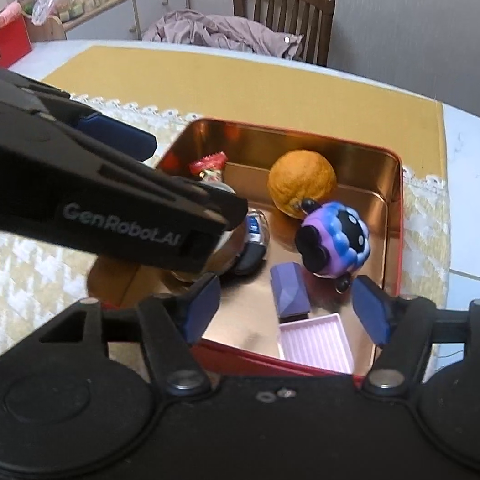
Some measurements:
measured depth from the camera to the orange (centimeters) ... 24.6
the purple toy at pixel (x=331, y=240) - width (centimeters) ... 4.8
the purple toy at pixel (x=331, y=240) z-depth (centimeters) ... 20.9
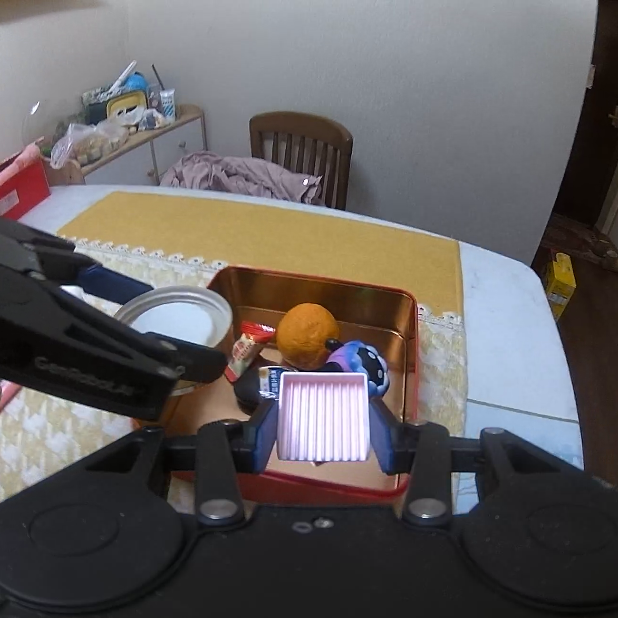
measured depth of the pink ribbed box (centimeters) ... 14.8
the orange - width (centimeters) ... 4.0
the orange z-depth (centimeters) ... 27.5
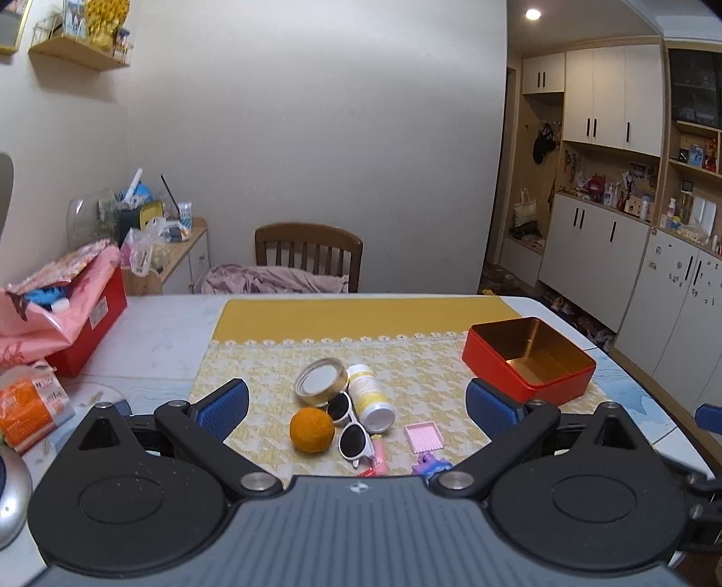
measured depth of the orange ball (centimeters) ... 35.9
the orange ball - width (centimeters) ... 5.2
